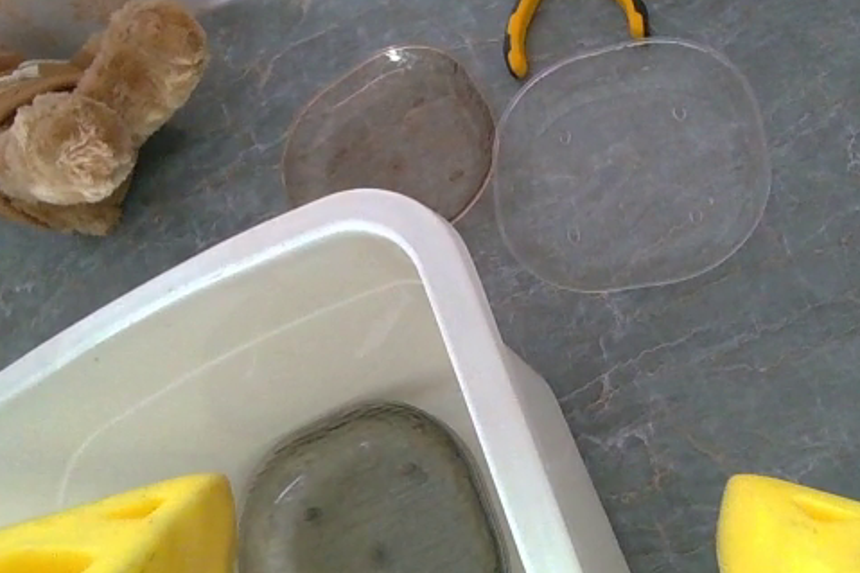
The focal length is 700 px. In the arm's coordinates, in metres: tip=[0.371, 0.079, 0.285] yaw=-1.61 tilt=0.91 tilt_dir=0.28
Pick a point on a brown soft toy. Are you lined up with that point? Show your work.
Brown soft toy: at (35, 141)
Spot straight below the gripper: (699, 526)
Error right in the picture ≈ -0.326 m
Error up in the picture ≈ 0.205 m
Picture right, in the arm's axes = (cos(yaw), sin(yaw)) = (cos(-1.61), sin(-1.61)) = (-0.039, -0.999)
Picture up, in the arm's axes = (-sin(yaw), cos(yaw)) = (0.999, -0.039)
Move = error right · picture right + error up · picture up = -0.326 · (-0.039, -0.999) + 0.205 · (0.999, -0.039) = (0.218, 0.318) m
Target = tip + move = (0.371, 0.079) + (0.218, 0.318) = (0.589, 0.397) m
Distance to move = √(0.218² + 0.318²) = 0.386 m
Lined up (within 0.02 m)? 0.386 ≥ 0.02, so no
